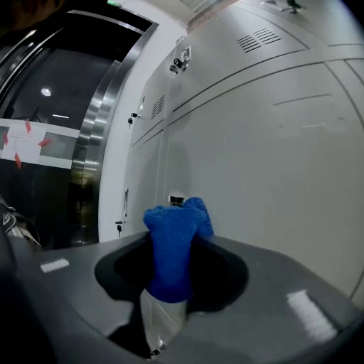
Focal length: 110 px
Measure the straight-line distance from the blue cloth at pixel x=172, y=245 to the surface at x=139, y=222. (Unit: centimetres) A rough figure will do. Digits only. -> 22
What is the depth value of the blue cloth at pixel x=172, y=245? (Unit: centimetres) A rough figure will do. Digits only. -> 8
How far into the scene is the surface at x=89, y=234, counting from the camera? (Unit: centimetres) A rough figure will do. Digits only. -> 32
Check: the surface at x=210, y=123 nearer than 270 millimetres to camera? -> yes
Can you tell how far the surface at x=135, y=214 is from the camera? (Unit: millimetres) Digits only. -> 283
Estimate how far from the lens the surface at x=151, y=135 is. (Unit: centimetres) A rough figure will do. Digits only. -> 27
